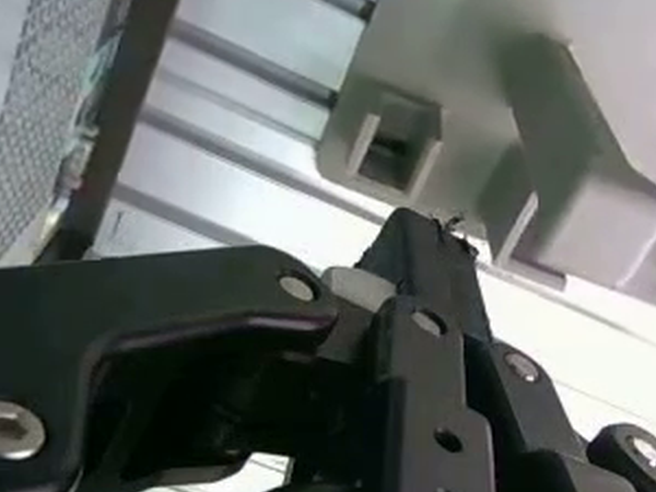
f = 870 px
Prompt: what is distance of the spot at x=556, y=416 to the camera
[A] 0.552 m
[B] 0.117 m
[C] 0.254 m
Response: B

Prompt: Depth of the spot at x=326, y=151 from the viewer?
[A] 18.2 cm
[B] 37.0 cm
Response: B

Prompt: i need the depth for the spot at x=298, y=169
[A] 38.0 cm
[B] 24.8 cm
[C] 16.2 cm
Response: A

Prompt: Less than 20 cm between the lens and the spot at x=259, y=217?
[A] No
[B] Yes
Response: A

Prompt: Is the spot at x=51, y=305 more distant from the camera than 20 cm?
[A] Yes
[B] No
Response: B

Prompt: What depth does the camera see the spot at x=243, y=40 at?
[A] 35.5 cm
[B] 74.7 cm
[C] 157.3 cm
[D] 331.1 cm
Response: A

